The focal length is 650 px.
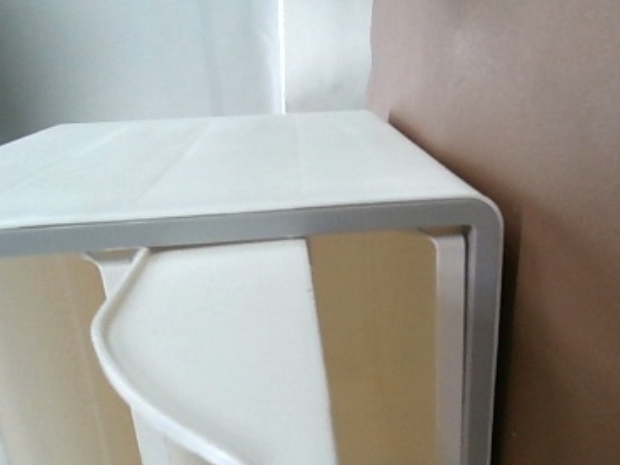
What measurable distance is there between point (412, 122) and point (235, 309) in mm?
304

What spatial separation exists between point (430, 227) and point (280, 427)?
133mm

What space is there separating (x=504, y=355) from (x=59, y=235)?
19.2 centimetres

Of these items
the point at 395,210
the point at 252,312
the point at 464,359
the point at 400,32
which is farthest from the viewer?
the point at 400,32

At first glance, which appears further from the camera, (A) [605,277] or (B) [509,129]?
(B) [509,129]

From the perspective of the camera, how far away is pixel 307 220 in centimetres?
25.4

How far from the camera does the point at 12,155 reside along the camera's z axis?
0.424 m

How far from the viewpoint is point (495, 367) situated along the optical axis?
0.973 feet

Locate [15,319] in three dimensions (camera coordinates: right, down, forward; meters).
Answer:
(-0.133, 0.040, 0.310)

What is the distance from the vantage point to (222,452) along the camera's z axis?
0.459 ft

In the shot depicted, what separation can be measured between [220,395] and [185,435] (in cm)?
1.5

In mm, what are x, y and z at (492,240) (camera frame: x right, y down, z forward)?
(75, 3, 259)

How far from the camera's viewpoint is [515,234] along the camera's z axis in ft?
0.874

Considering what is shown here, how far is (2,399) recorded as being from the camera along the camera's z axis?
0.950ft

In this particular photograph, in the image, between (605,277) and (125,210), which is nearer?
(605,277)

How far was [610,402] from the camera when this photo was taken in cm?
18.2

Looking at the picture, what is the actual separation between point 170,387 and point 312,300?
5.8cm

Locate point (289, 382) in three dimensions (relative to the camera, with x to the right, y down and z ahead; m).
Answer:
(-0.005, 0.038, 0.163)

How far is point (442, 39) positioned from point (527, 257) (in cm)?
17.4

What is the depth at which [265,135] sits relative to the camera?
1.500 ft

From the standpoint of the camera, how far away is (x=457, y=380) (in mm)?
284

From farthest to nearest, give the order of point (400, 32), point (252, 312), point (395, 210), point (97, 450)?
point (400, 32), point (97, 450), point (395, 210), point (252, 312)

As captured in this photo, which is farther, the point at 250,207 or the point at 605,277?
the point at 250,207
